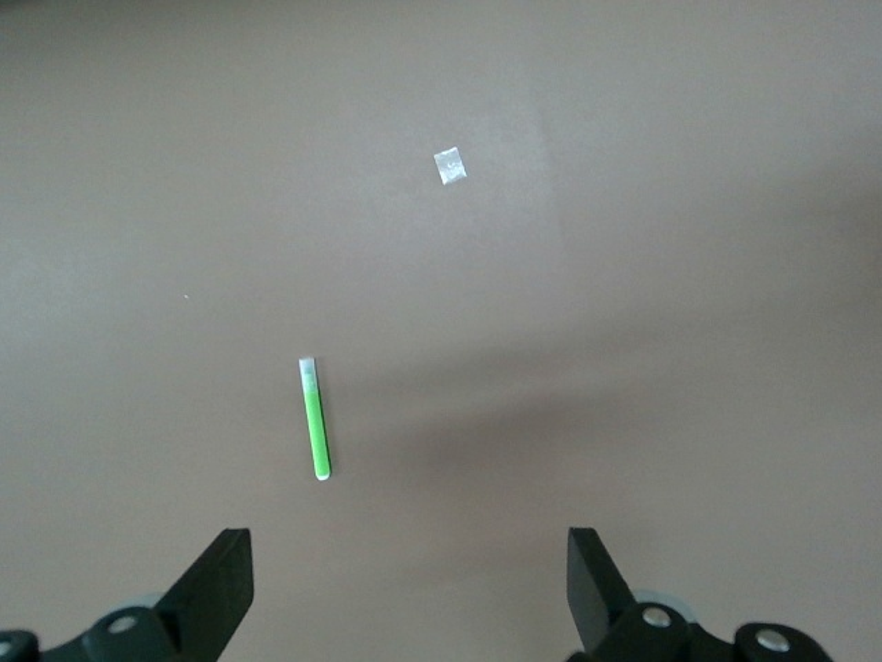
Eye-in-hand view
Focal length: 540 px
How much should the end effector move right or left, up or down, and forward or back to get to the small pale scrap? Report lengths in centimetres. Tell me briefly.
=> Estimate: 1.3 cm right, 19.5 cm up and 36.7 cm forward.
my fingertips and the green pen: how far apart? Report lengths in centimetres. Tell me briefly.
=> Estimated at 41.3 cm.
